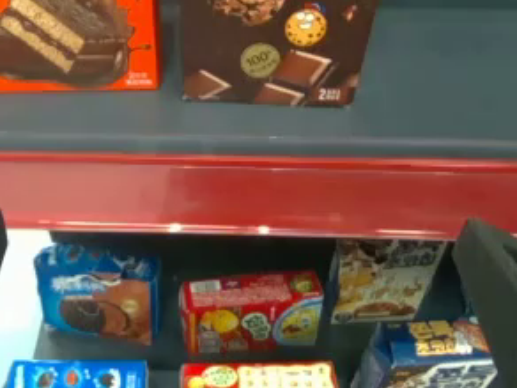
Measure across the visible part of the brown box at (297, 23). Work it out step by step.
Physical span ≈ 5.9 cm
Endpoints: (183, 23), (372, 23)
Span in pixels = 372 - 183 = 189 px
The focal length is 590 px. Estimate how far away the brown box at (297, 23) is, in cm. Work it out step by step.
Depth = focal length * physical span / span in pixels = 590 * 5.9 / 189 = 18.4 cm
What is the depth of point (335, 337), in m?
0.47
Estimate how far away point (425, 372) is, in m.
0.37
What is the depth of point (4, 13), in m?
0.19
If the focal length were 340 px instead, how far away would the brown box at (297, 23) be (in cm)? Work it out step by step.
Depth = focal length * physical span / span in pixels = 340 * 5.9 / 189 = 10.6 cm
